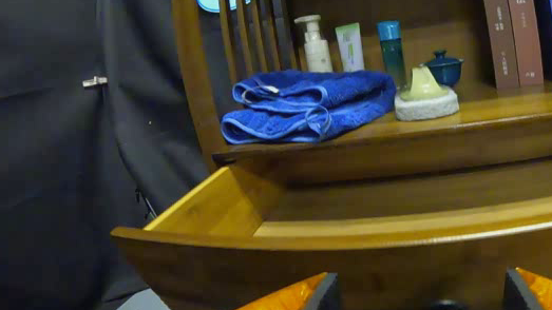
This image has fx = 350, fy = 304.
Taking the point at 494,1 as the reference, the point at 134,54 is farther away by 90.5 centimetres.
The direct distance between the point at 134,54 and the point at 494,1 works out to 129.4 centimetres.
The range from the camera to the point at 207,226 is 37.5 centimetres.
